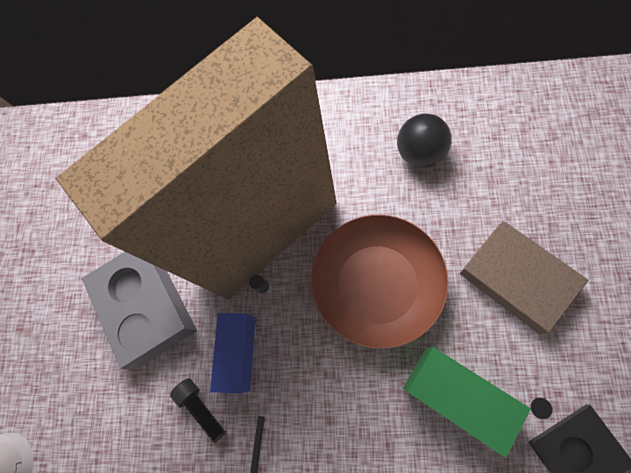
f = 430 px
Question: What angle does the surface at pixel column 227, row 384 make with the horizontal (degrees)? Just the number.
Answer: 0

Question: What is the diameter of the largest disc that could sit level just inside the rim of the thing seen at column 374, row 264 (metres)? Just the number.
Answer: 0.13

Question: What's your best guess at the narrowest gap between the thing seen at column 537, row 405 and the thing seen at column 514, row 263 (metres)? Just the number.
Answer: 0.06

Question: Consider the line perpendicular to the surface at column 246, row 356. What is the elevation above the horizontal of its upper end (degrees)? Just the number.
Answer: 2

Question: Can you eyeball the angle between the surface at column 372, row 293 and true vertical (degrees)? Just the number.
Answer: 90

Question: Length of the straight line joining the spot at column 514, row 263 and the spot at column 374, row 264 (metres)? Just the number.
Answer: 0.14

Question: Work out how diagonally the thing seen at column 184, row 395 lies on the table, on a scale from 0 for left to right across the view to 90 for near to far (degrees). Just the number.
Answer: 46

